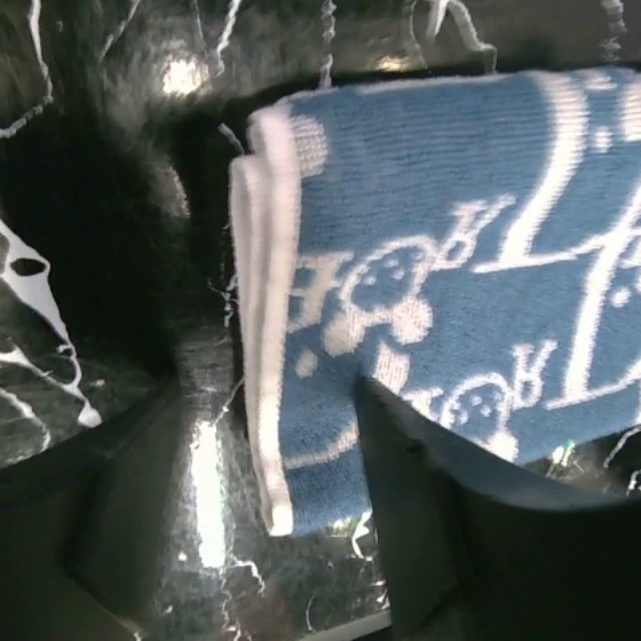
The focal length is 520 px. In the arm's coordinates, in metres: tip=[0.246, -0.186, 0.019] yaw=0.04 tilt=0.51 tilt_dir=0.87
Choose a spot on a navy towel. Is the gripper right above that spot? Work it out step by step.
Navy towel: pixel (476, 243)
Spot straight below the gripper: (267, 392)
Error right in the picture ≈ 0.053 m
Error up in the picture ≈ 0.044 m
Picture right, in the arm's axes = (cos(yaw), sin(yaw)) = (cos(0.04), sin(0.04)) = (0.999, 0.040)
Picture up, in the arm's axes = (-sin(yaw), cos(yaw)) = (-0.040, 0.999)
Move = error right * picture right + error up * picture up = 0.053 * (0.999, 0.040) + 0.044 * (-0.040, 0.999) = (0.051, 0.046) m
Target = tip + move = (0.246, -0.186) + (0.051, 0.046) = (0.297, -0.140) m
Distance to move = sqrt(0.051^2 + 0.046^2) = 0.069 m
Lined up (within 0.02 m)? 0.069 >= 0.02, so no
